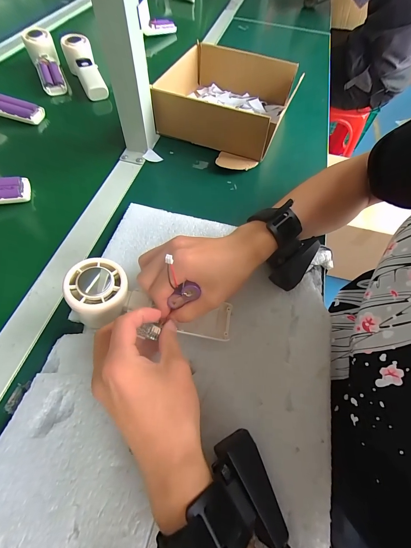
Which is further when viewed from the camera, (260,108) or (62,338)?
(260,108)

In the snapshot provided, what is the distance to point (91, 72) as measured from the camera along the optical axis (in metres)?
0.51

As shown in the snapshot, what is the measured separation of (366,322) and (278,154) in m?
0.32

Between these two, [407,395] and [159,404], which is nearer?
[159,404]

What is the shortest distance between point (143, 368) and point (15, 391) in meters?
0.16

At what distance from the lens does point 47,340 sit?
276 mm

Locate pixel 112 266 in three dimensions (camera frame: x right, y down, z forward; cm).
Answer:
(-9.2, -0.8, 25.0)

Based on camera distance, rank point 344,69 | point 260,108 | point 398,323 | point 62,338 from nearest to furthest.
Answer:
point 398,323
point 62,338
point 260,108
point 344,69

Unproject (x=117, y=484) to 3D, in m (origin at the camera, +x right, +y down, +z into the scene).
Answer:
(-0.072, 0.173, 0.208)

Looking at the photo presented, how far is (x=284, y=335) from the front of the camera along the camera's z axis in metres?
0.28

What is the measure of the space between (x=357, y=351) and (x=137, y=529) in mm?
232

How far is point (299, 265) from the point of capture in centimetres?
29.5

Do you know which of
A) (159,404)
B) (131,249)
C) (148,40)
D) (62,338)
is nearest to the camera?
(159,404)

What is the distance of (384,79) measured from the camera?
967mm

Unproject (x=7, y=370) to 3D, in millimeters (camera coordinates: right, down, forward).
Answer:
(-198, 96, 255)

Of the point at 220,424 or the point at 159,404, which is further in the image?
the point at 220,424

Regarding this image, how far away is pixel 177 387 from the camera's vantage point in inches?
7.44

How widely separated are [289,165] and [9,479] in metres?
0.52

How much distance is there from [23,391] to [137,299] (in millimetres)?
139

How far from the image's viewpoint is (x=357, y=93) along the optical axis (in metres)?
1.02

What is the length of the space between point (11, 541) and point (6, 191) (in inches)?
14.68

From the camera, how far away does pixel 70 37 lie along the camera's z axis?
52.2 cm

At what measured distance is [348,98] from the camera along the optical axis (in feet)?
3.42
